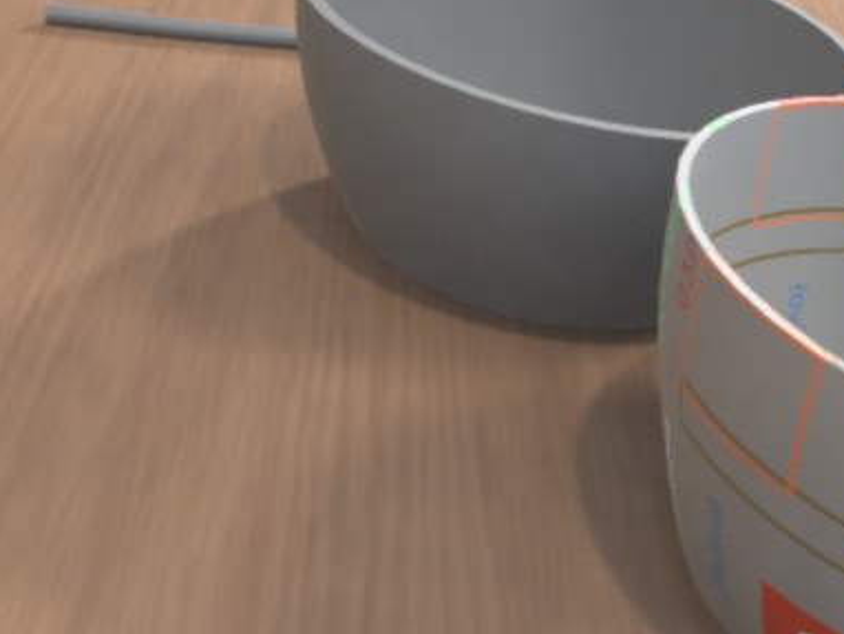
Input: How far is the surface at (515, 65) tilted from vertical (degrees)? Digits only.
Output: 22
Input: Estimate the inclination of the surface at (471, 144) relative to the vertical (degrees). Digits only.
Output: 8
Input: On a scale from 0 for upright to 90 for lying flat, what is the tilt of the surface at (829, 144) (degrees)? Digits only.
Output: 6
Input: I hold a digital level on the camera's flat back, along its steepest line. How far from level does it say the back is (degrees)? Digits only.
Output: 59
